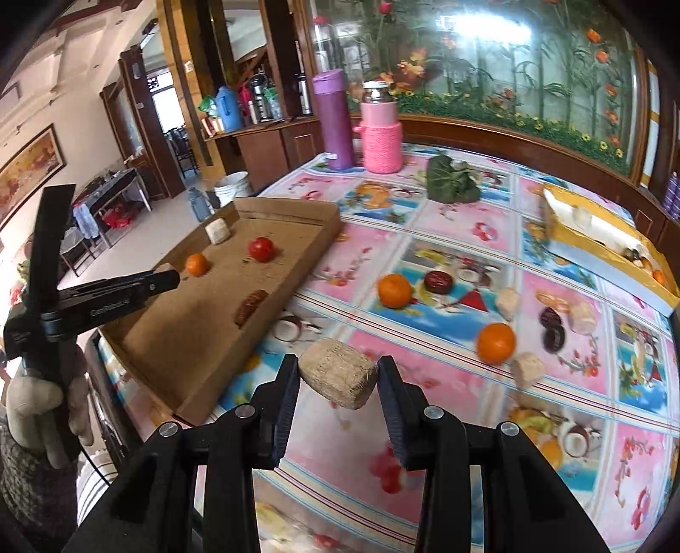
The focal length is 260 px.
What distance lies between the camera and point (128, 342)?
0.258 metres

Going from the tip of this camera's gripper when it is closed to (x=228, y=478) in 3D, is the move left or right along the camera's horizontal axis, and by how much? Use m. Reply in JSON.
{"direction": "left", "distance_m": 0.028}

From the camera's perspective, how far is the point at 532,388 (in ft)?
0.541

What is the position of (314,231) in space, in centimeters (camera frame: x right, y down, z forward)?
(-3.0, -8.6, 35.4)

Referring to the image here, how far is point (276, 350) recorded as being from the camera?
23.3 cm

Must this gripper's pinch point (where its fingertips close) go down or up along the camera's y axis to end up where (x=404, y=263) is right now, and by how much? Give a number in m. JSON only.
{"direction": "up", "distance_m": 0.070}

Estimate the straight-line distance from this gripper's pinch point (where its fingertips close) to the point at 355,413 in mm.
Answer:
77

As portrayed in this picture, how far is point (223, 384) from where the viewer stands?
7.74 inches

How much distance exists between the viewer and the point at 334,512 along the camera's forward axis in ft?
0.429

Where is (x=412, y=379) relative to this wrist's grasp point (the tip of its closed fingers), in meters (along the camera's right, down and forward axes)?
(0.060, 0.033, 0.066)

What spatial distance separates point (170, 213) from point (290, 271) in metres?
3.238

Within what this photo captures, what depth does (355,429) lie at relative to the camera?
174 millimetres

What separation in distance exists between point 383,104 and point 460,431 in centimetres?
49.0

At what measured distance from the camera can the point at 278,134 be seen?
132.0 cm

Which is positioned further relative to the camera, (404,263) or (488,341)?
(404,263)

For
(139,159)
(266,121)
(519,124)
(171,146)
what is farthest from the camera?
(171,146)

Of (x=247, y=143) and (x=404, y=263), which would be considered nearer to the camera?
(x=404, y=263)

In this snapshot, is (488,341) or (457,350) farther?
(457,350)

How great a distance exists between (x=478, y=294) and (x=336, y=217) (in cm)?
19.3

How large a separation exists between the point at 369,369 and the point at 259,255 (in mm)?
239

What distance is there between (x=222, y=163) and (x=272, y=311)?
2.159m

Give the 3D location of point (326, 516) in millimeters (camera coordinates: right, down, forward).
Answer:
(-7, 150, 129)

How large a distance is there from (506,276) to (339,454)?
0.249 meters

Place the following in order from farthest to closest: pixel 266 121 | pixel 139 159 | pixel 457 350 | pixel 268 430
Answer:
pixel 139 159, pixel 266 121, pixel 457 350, pixel 268 430

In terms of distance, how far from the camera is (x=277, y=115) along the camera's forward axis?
1.403 m

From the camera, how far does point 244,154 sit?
5.159 ft

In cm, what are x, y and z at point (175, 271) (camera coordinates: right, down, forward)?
(-15.7, -2.1, 22.0)
